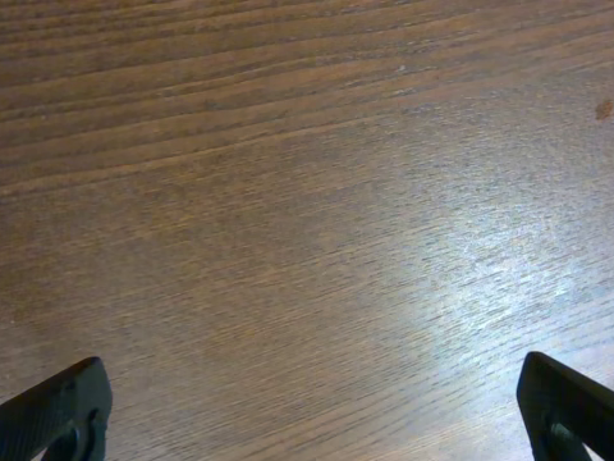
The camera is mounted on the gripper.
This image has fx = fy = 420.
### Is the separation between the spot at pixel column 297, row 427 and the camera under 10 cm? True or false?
false

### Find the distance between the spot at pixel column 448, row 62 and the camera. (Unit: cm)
around 16.5 cm

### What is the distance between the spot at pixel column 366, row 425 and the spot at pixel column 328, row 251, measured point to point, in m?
around 0.104 m

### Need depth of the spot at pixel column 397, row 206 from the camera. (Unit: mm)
around 181 mm

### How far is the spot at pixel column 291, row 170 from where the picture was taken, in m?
around 0.165 m

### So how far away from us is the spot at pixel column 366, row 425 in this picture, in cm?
around 21.8 cm

